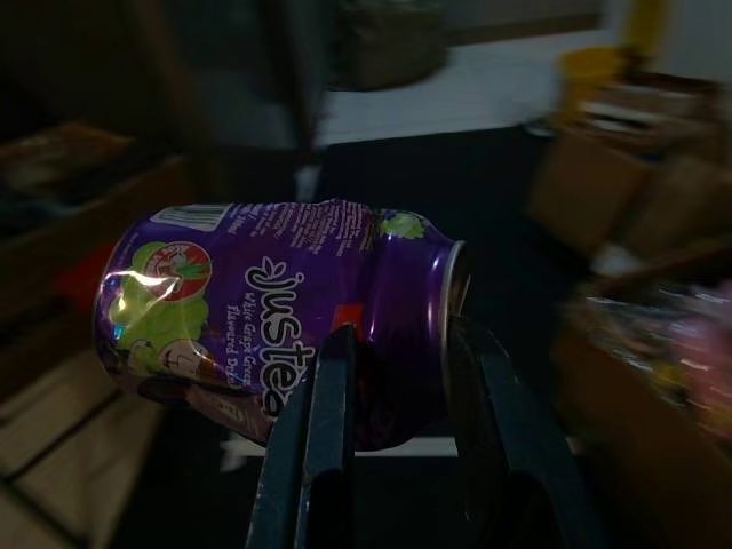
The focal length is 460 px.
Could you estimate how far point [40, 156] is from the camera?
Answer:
31.1 inches.
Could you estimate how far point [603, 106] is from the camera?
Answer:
38.6 inches.
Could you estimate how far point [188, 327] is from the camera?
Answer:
4.4 inches.
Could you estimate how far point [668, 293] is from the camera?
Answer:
23.3 inches.
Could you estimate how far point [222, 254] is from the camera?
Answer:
4.4 inches.
